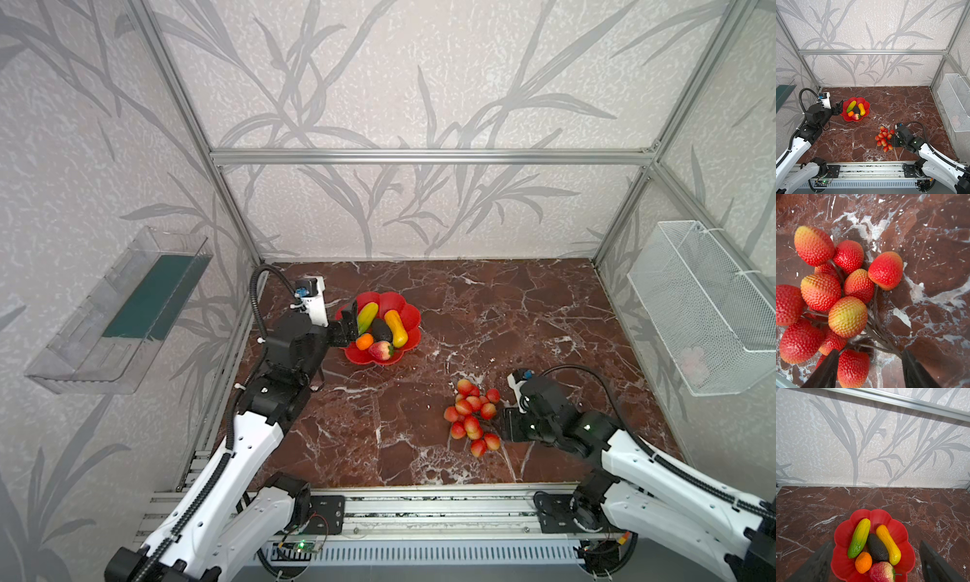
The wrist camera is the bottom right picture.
TCP to the red fruit bowl at <841, 535> along tool axis (centimeters) ... 19
end effector lateral offset to the red fruit bowl at <841, 535> (centimeters) ... 11 to the left
hand lateral shift for the green-yellow mango at <859, 537> (centimeters) ... 5 to the left
forward distance from the jaw tips along the approach axis to the green-yellow mango at <859, 537> (centimeters) ... 18
